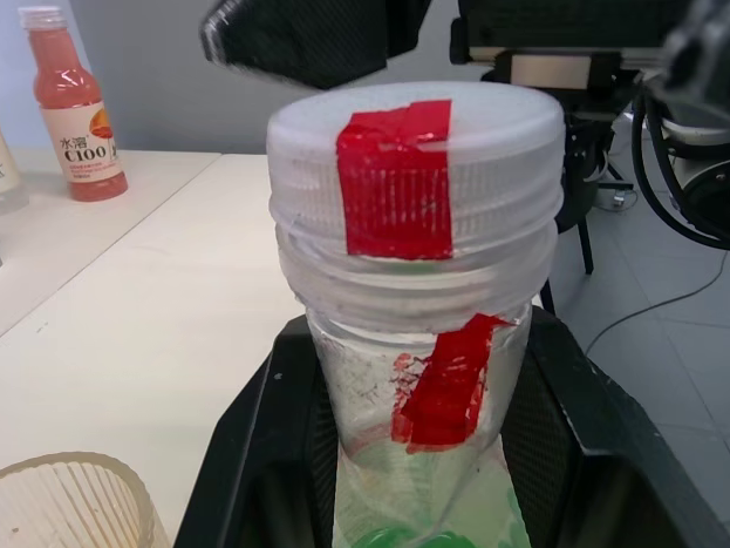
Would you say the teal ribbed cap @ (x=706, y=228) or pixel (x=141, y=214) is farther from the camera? I'd need a view that shows the teal ribbed cap, and this one doesn't.
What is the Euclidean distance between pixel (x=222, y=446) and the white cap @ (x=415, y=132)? 5 centimeters.
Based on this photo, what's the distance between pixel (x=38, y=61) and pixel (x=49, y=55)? 2 centimeters.
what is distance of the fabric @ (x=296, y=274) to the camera No fabric in view, so I can't say.
